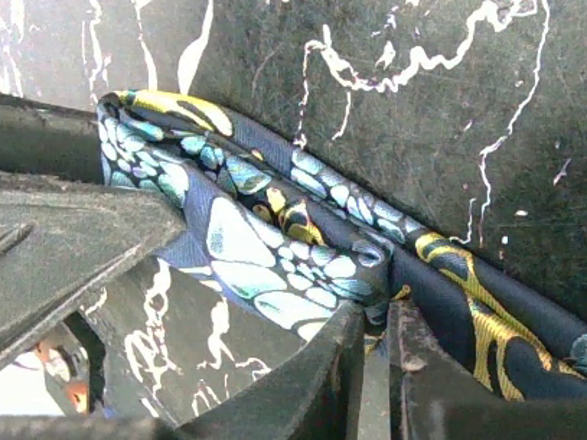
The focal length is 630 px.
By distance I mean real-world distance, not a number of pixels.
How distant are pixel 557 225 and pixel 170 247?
0.337 ft

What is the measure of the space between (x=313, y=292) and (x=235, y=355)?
9.0 cm

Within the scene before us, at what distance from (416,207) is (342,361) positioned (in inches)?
1.70

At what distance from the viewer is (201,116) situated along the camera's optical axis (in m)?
0.174

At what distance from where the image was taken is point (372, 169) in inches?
5.72

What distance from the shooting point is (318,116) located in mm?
152

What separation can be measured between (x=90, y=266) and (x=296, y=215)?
0.185 feet

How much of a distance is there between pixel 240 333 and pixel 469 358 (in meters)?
0.106

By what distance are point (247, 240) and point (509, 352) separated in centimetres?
6.6

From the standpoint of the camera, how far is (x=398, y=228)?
13.8 cm

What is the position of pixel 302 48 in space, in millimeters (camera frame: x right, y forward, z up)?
(3, 149, 40)

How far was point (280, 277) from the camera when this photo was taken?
0.149 meters

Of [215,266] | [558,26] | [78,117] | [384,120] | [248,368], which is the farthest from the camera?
[248,368]

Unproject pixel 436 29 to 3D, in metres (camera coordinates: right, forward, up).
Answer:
(0.028, 0.119, 0.037)

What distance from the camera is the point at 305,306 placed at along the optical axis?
0.489 ft

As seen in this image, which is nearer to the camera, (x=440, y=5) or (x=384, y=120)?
(x=440, y=5)

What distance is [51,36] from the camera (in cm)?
24.1

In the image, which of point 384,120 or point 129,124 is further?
point 129,124

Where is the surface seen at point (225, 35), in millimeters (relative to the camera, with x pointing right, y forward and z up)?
(-17, 168, 47)

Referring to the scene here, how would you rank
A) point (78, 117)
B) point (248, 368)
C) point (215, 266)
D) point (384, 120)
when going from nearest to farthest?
point (384, 120) < point (215, 266) < point (78, 117) < point (248, 368)

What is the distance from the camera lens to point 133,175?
173 mm

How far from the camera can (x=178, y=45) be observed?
7.28 inches
